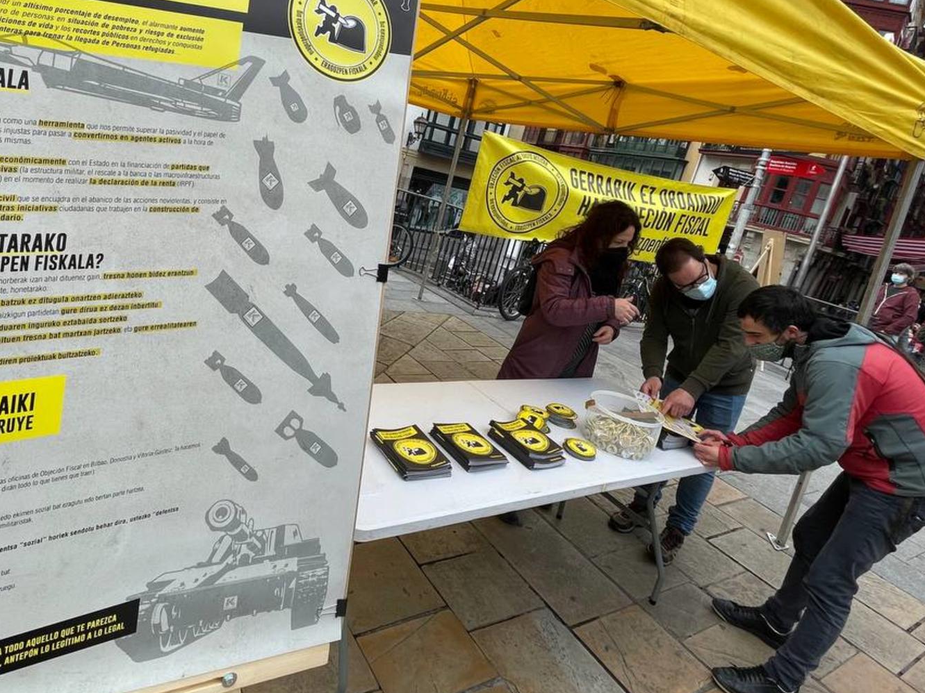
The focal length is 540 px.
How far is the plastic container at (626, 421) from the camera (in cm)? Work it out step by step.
Edges: (583, 414), (659, 437)
Actual size ≈ 34.2 cm
Size in pixels = √((659 - 583)² + (437 - 414)²) = 79 px
Depth = focal length × actual size / size in pixels = 540 × 34.2 / 79 = 233.8 cm
